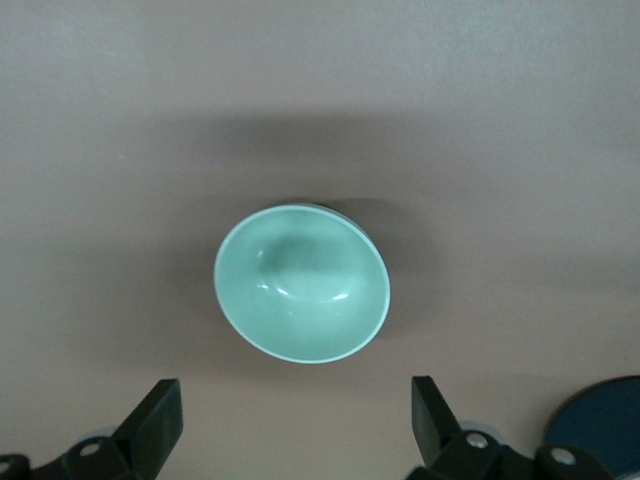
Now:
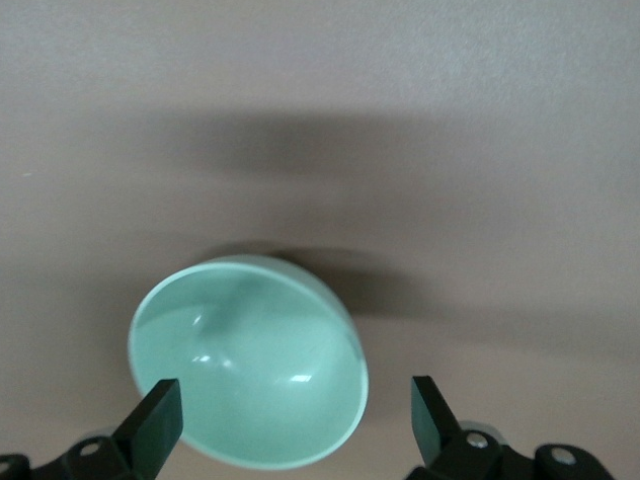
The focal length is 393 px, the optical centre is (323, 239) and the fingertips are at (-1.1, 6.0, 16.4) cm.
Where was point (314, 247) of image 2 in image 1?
[344, 198]
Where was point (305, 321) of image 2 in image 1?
[341, 253]
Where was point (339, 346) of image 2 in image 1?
[368, 270]
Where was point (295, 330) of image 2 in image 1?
[333, 261]
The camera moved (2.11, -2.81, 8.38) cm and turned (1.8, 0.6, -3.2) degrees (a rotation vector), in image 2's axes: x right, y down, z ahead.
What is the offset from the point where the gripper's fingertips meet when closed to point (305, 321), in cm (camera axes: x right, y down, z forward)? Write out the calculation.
Match in image 1: (341, 253)
Lens distortion: small
Without the rotation = (341, 253) rotated by (-1.8, -0.6, 3.2) degrees = (336, 266)
Parallax in y = 266 - 321 = -55 px
Pixels from centre = 266 - 239 = 27 px
Depth = (focal length * move down - pixels from centre * move ahead) / parallax = (393 * (-2.81) - 27 * 8.38) / (-55) = (-1104.33 - 226.26) / (-55) = -1330.59 / (-55) = 24.2 cm
Right of the camera = (x - centre x) * depth / focal length = (305 - 323) * 24.2 / 393 = -1.1 cm
Down from the camera = (y - centre y) * depth / focal length = (321 - 239) * 24.2 / 393 = 5.0 cm
From the fingertips = (right, down, depth) - fingertips = (-1.1, 5.0, 24.2) - (-1.1, 6.0, 16.4) = (0.0, -1.0, 7.8) cm
Between the fingers? no
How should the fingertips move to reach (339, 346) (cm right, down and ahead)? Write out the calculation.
Match in image 1: (368, 270)
Lens distortion: small
Without the rotation = (368, 270) rotated by (-1.8, -0.6, 3.2) degrees = (362, 285)
Parallax in y = 285 - 346 = -61 px
Pixels from centre = 285 - 239 = 46 px
Depth = (focal length * move down - pixels from centre * move ahead) / parallax = (393 * (-2.81) - 46 * 8.38) / (-61) = (-1104.33 - 385.48) / (-61) = -1489.81 / (-61) = 24.4 cm
Right of the camera = (x - centre x) * depth / focal length = (339 - 323) * 24.4 / 393 = 1.0 cm
Down from the camera = (y - centre y) * depth / focal length = (346 - 239) * 24.4 / 393 = 6.6 cm
From the fingertips = (right, down, depth) - fingertips = (1.0, 6.6, 24.4) - (-1.1, 6.0, 16.4) = (2.1, 0.6, 8.0) cm
Between the fingers? no
